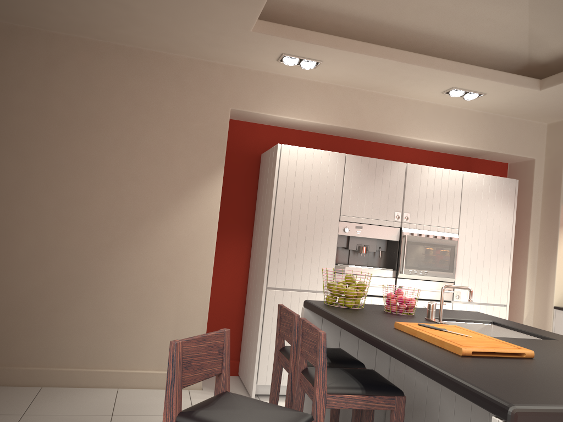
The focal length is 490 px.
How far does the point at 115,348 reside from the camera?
13.9ft

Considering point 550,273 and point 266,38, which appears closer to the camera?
point 266,38

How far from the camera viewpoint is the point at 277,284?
14.2 feet

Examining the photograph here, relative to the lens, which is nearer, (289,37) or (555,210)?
(289,37)

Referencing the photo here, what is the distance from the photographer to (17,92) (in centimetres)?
411

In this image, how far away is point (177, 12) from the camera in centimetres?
357

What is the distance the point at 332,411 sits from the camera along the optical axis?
314 cm

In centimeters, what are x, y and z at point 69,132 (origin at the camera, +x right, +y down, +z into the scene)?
(-183, -66, 420)

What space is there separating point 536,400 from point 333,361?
1421mm

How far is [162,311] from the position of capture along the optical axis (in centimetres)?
436

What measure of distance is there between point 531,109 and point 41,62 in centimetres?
471

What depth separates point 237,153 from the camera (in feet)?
16.4

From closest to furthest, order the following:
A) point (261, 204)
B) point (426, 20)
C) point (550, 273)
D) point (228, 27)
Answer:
point (228, 27)
point (426, 20)
point (261, 204)
point (550, 273)

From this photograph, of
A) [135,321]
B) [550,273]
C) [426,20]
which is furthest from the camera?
[550,273]

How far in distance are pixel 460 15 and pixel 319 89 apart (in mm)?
1426

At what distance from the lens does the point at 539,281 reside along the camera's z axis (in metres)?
5.32

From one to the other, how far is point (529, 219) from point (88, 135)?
463 cm

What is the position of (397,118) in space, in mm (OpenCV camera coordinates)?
(1192, -920, 4997)

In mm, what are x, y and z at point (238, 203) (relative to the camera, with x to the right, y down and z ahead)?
(-442, -52, 4992)

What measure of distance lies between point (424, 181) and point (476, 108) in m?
1.15

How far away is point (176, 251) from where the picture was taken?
4402mm

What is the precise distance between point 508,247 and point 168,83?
3692 millimetres
